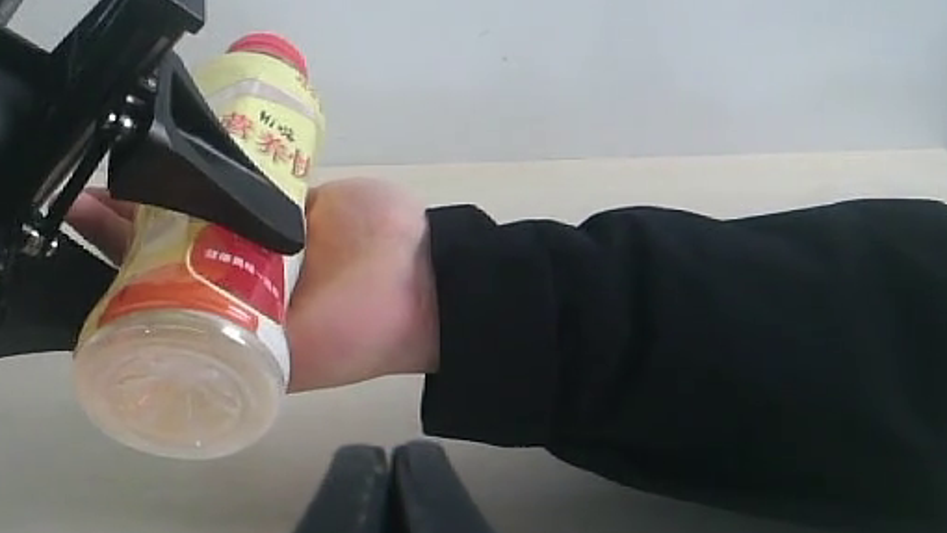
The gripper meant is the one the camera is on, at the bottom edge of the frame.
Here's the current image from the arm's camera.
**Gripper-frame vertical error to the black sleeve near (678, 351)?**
6.7 centimetres down

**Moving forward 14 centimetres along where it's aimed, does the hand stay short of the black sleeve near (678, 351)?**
yes

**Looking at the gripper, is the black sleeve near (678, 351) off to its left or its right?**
right

